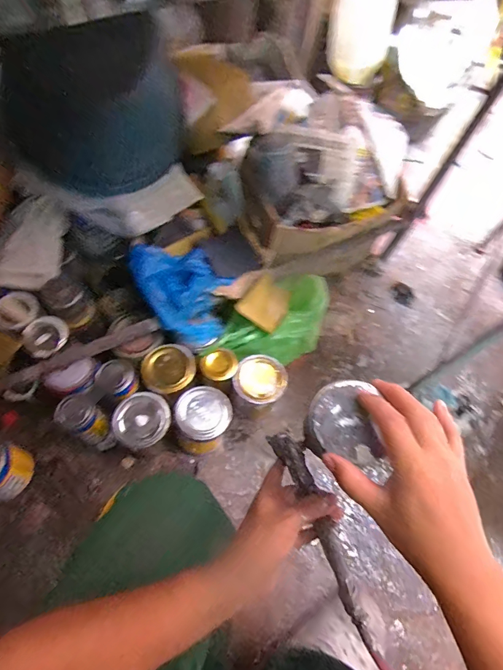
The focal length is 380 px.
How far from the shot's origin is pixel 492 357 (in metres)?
0.94

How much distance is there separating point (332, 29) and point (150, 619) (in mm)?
1403

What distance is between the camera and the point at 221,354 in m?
0.78

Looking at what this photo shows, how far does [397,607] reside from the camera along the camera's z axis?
71.4 centimetres

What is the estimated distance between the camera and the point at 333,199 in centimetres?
83.2

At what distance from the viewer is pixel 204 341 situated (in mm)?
777

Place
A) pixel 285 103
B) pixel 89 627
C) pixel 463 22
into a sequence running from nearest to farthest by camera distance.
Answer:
pixel 89 627 → pixel 285 103 → pixel 463 22

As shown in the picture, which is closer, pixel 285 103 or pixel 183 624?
pixel 183 624

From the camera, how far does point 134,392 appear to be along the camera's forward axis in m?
0.75

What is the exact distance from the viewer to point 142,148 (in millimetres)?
745

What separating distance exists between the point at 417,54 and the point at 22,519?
61.14 inches

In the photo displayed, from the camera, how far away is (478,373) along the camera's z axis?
0.94 m

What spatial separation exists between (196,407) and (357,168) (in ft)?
2.01

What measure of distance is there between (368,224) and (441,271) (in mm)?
319

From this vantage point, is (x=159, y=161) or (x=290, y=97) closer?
(x=159, y=161)

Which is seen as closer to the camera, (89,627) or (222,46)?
(89,627)

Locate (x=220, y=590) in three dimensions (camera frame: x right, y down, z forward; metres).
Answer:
(-0.029, 0.243, 0.354)

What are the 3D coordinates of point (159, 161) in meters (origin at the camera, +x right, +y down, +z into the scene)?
(-0.192, -0.363, 0.787)

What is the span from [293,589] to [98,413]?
501 millimetres

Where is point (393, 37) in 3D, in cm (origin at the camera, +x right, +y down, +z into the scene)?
(41.0, -85.6, 109.5)

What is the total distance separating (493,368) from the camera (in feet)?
3.06

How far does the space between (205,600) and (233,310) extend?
20.44 inches

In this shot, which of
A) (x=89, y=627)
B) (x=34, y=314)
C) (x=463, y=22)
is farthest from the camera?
(x=463, y=22)
